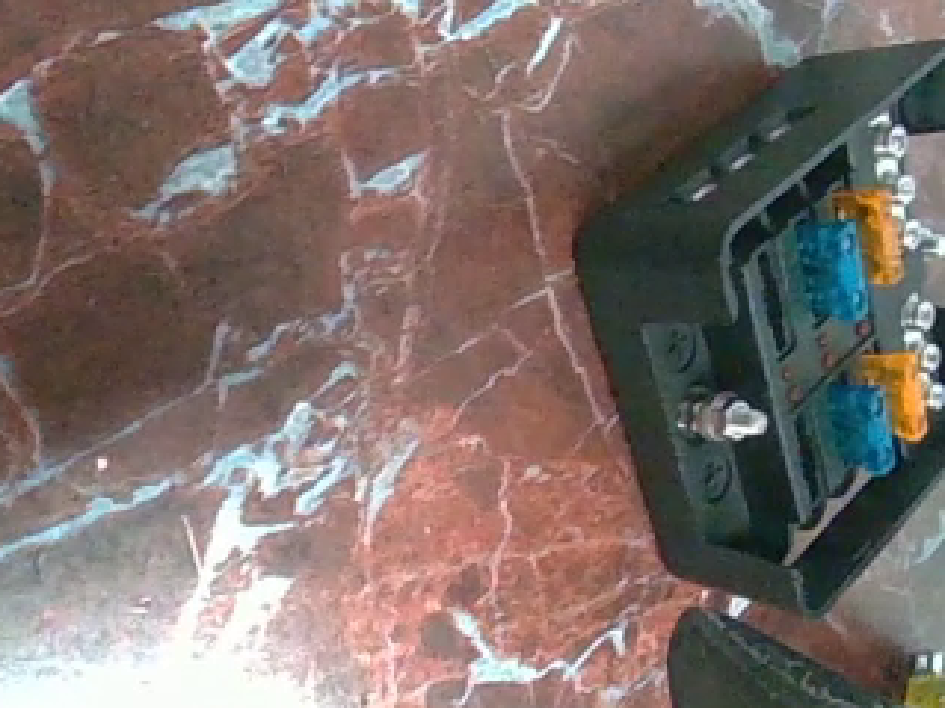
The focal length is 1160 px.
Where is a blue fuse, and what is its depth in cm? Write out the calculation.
Pixel: (827, 244)
Edge pixels: (825, 224), (841, 320)
Span in pixels = sqrt((841 - 825)**2 + (320 - 224)**2) = 97 px
Actual span ~ 1.8 cm
Distance from the camera = focal length * actual span / span in pixels = 1160 * 1.8 / 97 = 21.5 cm
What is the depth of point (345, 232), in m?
0.18
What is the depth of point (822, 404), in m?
0.23
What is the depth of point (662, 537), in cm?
23.7
